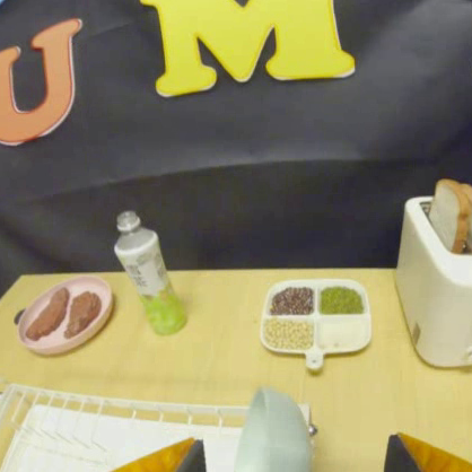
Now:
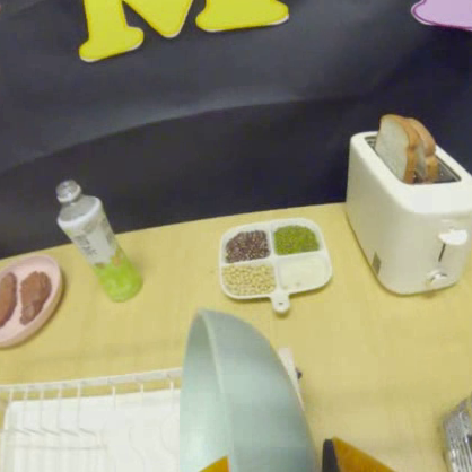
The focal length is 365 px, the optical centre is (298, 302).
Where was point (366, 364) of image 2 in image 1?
[386, 431]
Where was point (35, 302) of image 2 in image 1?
[82, 319]
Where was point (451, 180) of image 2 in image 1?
out of view
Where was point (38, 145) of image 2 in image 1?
[109, 171]
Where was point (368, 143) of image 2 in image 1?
[422, 209]
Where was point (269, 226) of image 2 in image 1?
[317, 284]
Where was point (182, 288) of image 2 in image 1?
[223, 332]
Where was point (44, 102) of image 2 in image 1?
[118, 130]
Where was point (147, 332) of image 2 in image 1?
[179, 368]
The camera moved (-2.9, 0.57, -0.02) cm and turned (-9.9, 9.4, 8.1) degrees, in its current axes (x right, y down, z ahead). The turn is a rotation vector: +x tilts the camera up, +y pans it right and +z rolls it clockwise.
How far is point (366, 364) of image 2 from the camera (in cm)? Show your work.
Same point in image 1: (386, 431)
Lens distortion: too large to triangulate
Depth ≈ 43.6 cm
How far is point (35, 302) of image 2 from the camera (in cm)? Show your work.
Same point in image 1: (82, 319)
Lens distortion: too large to triangulate
Depth ≈ 50.4 cm
